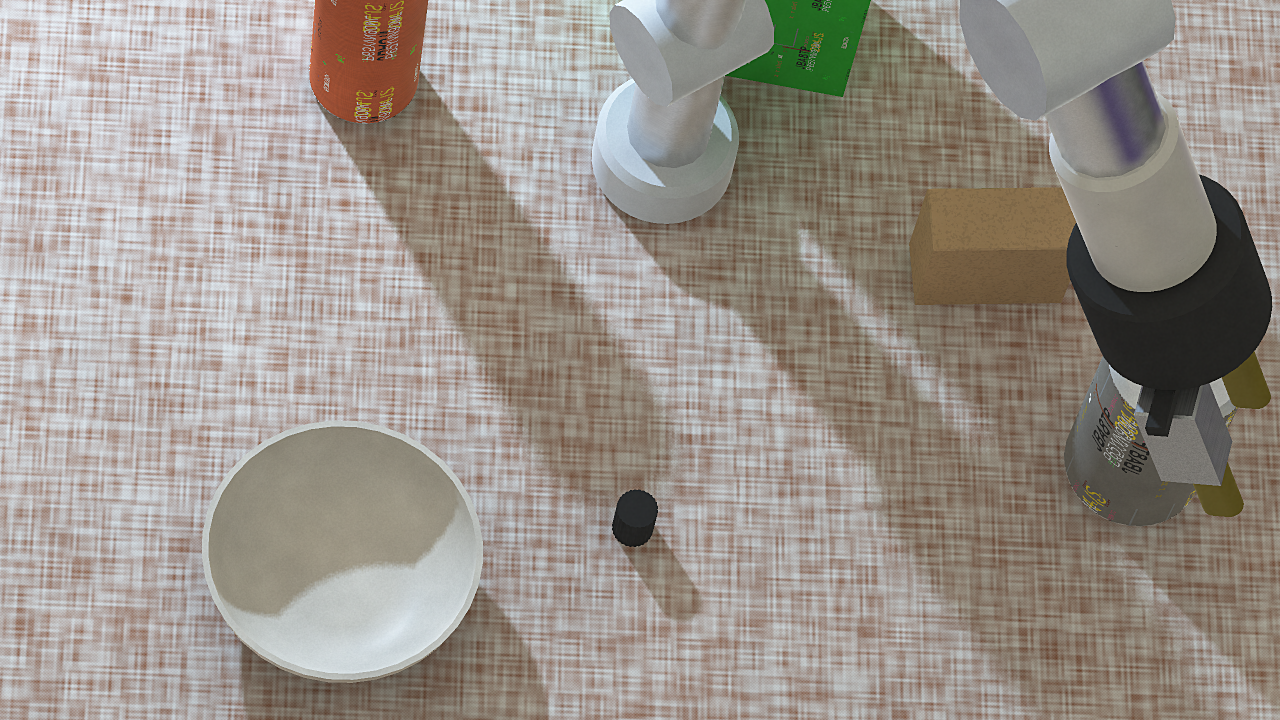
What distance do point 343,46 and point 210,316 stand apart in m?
0.14

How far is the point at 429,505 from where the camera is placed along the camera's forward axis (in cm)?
229.0

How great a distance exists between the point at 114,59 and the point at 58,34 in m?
0.03

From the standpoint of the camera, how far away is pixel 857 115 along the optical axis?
2420 millimetres

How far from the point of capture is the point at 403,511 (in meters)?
2.30

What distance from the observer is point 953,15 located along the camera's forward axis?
2449 millimetres

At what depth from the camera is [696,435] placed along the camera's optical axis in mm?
2338

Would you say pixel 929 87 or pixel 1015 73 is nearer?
pixel 1015 73

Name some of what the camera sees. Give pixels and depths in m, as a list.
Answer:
- bowl [342,551]: 2.290 m

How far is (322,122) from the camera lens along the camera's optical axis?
2389 mm

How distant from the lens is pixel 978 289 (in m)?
2.37

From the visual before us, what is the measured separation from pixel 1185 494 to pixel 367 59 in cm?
43.6

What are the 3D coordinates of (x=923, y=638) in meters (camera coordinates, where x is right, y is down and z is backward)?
(0.133, 0.130, -2.305)

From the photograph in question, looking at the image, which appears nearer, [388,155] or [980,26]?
[980,26]

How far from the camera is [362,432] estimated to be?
2282 mm

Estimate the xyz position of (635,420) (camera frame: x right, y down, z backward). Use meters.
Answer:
(-0.002, 0.029, -2.338)

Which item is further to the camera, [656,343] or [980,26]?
[656,343]

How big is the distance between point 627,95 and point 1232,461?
0.34 m
